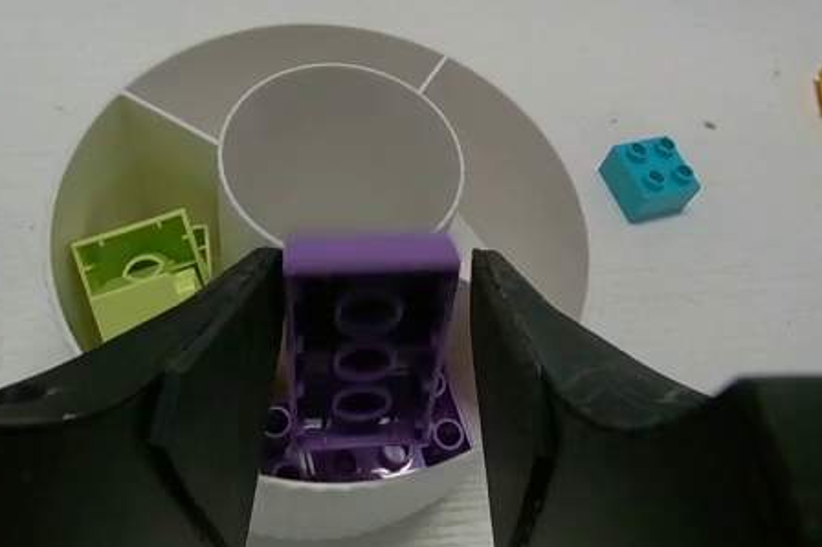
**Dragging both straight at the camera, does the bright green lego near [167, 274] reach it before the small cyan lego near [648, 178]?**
yes

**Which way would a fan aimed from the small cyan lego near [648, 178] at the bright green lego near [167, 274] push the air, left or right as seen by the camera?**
left

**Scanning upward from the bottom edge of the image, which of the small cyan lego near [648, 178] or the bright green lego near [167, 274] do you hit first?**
the bright green lego

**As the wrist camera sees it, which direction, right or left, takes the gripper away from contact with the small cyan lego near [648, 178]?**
left

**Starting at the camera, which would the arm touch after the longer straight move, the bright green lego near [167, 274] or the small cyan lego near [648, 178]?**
the small cyan lego

